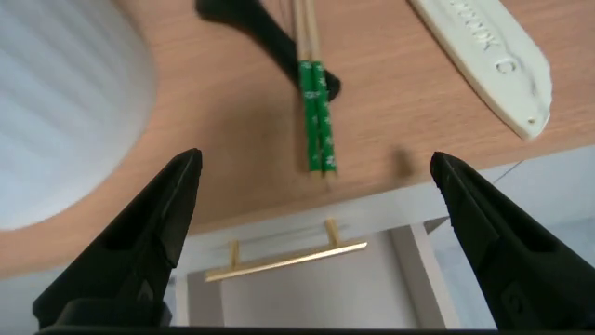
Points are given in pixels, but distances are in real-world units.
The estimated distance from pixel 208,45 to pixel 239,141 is 9.7 cm.
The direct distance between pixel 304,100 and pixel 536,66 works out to 13.7 cm.
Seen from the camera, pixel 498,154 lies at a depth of 15.7 cm.
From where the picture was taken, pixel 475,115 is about 16.9 cm away.
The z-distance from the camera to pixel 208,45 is 23.1 cm.
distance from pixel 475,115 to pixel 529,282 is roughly 12.0 cm
